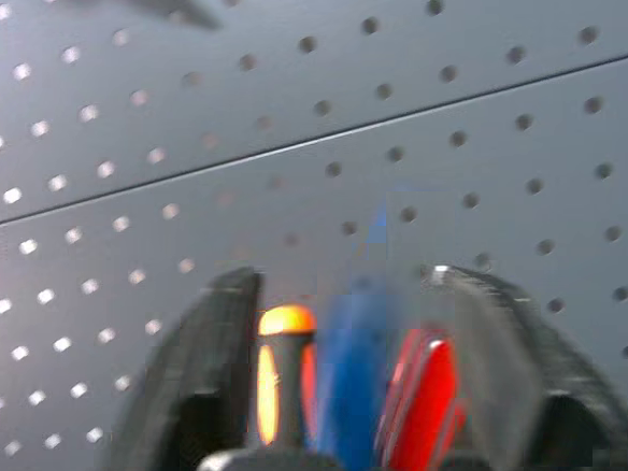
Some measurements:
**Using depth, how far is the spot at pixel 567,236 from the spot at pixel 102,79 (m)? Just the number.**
0.207

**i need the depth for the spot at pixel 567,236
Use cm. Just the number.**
17.4

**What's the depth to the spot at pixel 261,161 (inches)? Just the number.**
7.0

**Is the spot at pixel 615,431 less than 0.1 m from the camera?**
Yes

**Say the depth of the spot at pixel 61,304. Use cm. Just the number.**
18.8

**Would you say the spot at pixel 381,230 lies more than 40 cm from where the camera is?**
No

